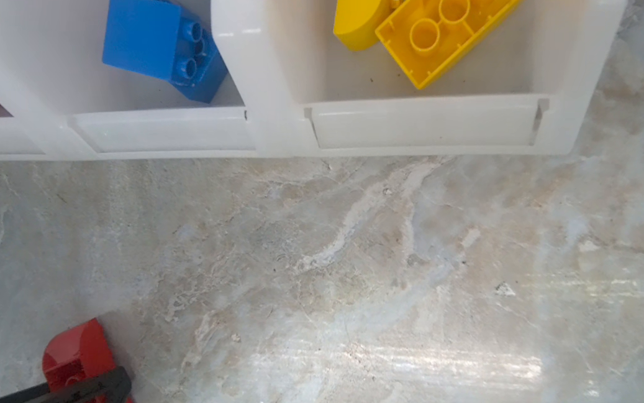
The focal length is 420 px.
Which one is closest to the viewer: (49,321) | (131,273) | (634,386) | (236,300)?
(634,386)

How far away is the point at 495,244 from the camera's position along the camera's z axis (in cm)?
20.2

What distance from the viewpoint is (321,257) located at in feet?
0.76

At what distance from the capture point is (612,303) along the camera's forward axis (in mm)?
186

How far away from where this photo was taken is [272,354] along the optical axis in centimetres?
24.6

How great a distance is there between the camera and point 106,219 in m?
0.28

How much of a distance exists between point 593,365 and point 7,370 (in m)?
0.37

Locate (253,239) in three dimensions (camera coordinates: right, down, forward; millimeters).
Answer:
(-38, 20, 244)

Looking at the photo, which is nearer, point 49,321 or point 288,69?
point 288,69

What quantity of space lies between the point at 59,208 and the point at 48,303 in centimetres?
6.1

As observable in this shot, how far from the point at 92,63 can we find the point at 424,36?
163mm

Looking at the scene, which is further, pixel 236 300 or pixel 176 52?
pixel 236 300

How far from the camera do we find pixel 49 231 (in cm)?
29.0

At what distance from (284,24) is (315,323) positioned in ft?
0.48

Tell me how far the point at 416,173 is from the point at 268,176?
0.08 meters

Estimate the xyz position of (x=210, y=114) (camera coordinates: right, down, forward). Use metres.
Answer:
(-0.049, -0.036, 0.195)

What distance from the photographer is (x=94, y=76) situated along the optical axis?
0.22 m

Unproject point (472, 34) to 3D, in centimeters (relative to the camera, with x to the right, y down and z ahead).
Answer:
(6.5, -6.7, 17.5)

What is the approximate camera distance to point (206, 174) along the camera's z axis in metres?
0.25

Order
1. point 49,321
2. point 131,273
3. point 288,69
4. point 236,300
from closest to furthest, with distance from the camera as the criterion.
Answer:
point 288,69 → point 236,300 → point 131,273 → point 49,321

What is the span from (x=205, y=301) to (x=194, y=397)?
5.8 cm

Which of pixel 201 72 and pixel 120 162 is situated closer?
pixel 201 72

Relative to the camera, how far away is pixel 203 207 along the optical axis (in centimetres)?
25.3
